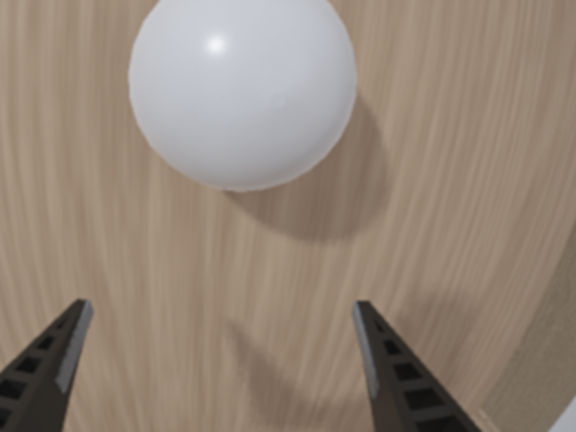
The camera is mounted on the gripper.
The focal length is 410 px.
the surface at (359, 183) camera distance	7.7 inches
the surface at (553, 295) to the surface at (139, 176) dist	105.1 inches
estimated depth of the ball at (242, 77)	3.4 inches
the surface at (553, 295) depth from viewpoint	85.0 inches
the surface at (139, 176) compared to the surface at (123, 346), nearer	the surface at (139, 176)
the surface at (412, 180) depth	8.1 inches
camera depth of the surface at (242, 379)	9.2 inches
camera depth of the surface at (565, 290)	87.1 inches
